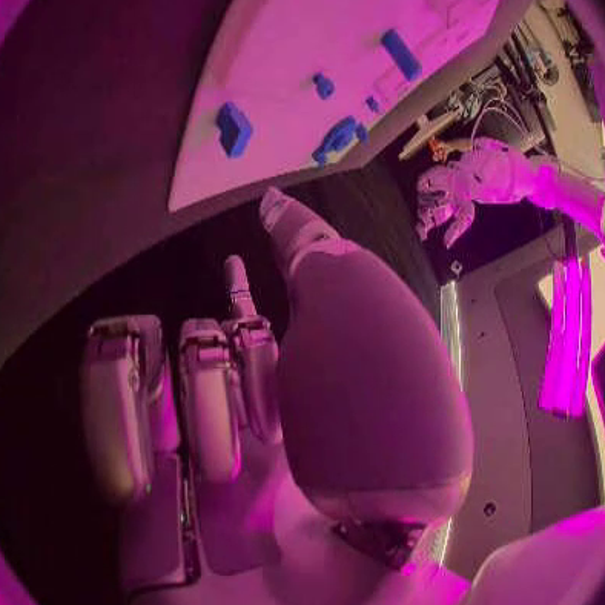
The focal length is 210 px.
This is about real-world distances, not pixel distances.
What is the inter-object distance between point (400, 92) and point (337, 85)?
18.4cm

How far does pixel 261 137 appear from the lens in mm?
168

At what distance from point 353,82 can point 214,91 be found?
0.504 ft

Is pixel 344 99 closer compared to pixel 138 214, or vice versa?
pixel 138 214

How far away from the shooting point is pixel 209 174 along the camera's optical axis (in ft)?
0.542

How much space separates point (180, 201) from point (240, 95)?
0.101 m

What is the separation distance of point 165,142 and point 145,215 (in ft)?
0.228

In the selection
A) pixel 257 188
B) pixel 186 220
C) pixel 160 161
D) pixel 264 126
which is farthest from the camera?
pixel 257 188

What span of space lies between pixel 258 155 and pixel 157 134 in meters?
0.116

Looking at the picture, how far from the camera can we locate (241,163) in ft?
0.614

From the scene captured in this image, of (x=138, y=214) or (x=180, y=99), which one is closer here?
(x=180, y=99)

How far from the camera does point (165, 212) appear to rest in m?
0.168

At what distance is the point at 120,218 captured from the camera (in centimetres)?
12.5

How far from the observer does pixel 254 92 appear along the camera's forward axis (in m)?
0.109

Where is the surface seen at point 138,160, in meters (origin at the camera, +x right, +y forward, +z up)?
(-0.110, 0.101, 0.077)

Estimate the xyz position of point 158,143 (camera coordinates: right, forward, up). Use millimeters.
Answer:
(-96, 103, 86)

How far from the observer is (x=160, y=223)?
176 millimetres

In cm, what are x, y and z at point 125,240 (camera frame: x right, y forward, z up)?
(-16.8, 14.9, 4.7)

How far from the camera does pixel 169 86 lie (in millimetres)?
76

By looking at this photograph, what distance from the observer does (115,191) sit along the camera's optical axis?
4.02 inches

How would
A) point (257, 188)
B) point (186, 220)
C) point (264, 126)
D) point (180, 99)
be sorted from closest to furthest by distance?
point (180, 99)
point (264, 126)
point (186, 220)
point (257, 188)

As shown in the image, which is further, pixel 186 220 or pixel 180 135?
pixel 186 220

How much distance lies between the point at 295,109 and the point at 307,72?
0.152ft
